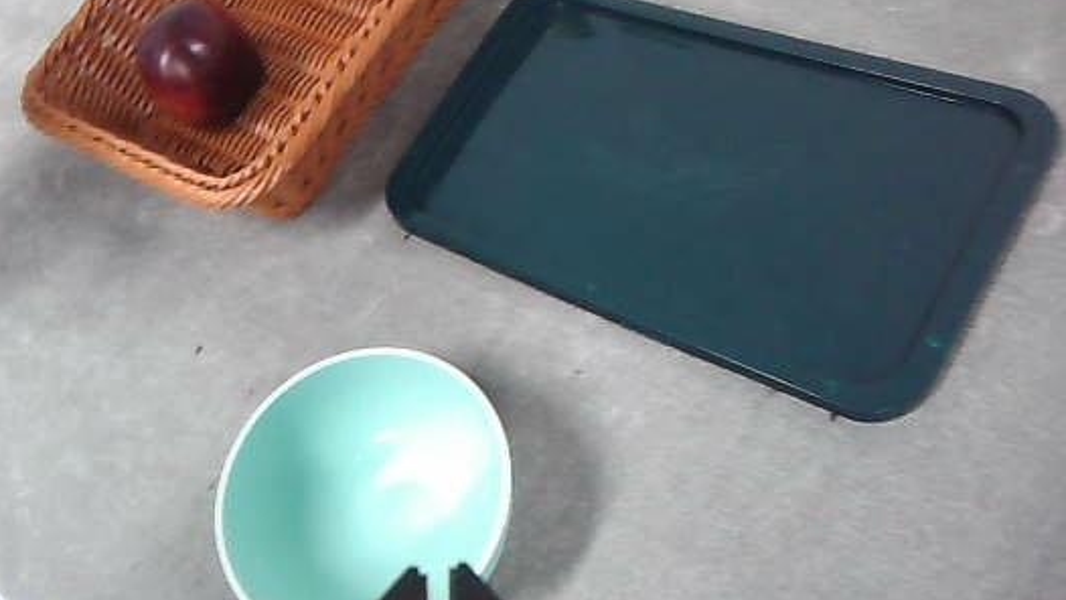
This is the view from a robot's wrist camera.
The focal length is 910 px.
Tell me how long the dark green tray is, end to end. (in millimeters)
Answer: 270 mm, roughly.
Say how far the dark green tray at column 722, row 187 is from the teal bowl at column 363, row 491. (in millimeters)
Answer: approx 211 mm
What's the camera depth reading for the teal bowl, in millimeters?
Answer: 404 mm from the camera.
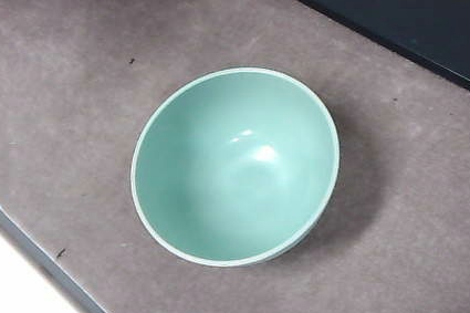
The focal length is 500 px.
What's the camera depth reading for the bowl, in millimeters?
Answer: 336 mm from the camera.
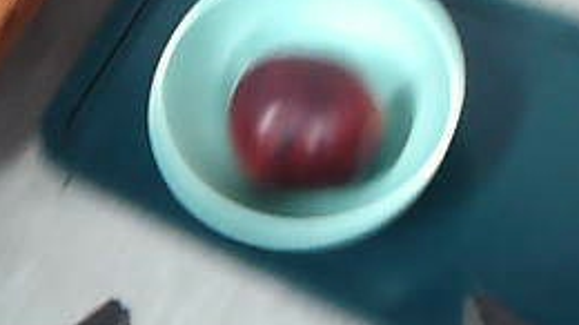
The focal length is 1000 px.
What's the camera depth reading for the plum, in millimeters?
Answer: 377 mm from the camera.
